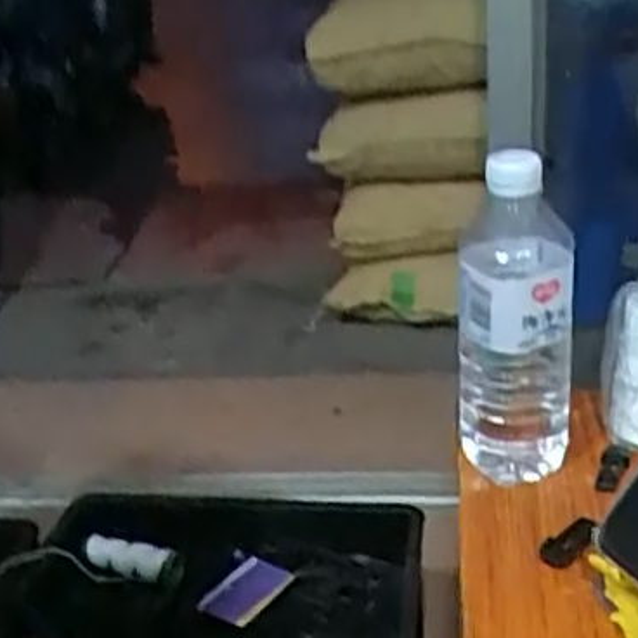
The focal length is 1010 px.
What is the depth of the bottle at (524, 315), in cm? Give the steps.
Endpoints: (515, 147), (515, 483)
Actual span ~ 21.1 cm
Apparent span = 483 - 147 = 336 px
Distance from the camera = focal length * actual span / apparent span = 1010 * 21.1 / 336 = 63.4 cm
